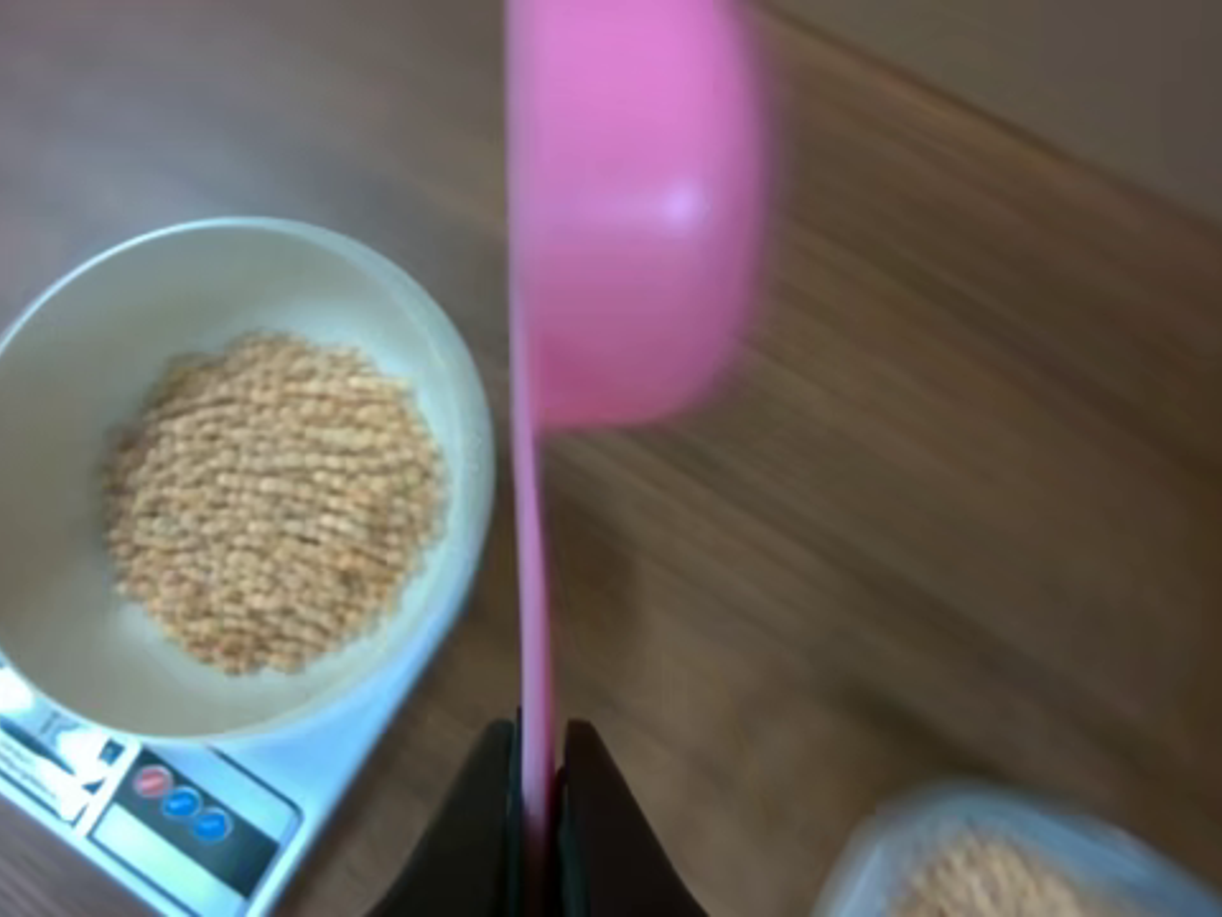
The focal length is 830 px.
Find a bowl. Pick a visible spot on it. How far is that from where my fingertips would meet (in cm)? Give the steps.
Where the fingertips would meet: at (539, 760), depth ≈ 9.5 cm
Bowl: at (207, 281), depth ≈ 29.3 cm
Forward = object depth - fingertip depth = 29.3 - 9.5 = 19.8 cm
Right of the fingertips ≈ -11.9 cm
Down from the fingertips ≈ -9.8 cm
Straight-line distance = √(forward² + right² + down²) = √(19.8² + (-11.9)² + (-9.8)²) = 25.1 cm
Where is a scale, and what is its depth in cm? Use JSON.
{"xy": [197, 818], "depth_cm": 30.8}
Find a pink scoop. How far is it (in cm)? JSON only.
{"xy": [637, 113], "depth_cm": 10.4}
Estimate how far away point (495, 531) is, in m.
0.351
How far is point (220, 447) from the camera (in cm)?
29.8
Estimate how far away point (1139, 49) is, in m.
0.403
